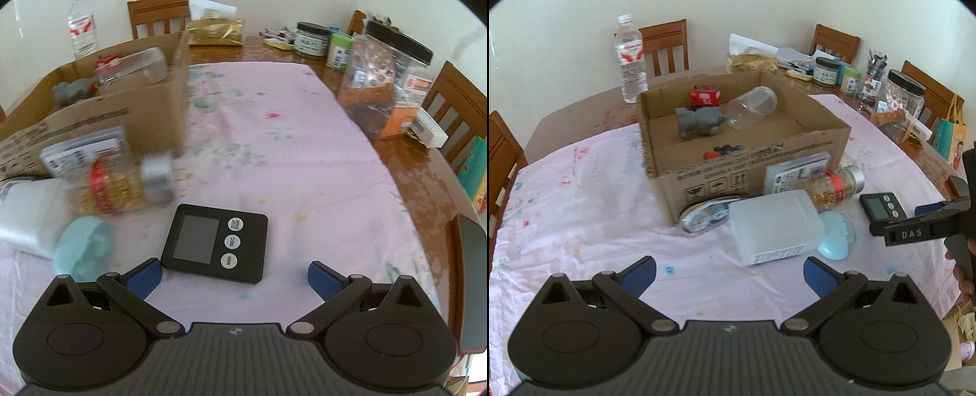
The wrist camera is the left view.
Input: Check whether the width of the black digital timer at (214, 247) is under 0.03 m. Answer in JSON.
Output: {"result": false}
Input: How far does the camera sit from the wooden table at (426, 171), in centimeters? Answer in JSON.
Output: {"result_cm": 21.7}
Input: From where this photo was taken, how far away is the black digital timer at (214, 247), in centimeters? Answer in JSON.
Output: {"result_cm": 15.0}
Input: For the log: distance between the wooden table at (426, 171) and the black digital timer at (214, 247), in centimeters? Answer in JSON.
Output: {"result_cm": 28.3}
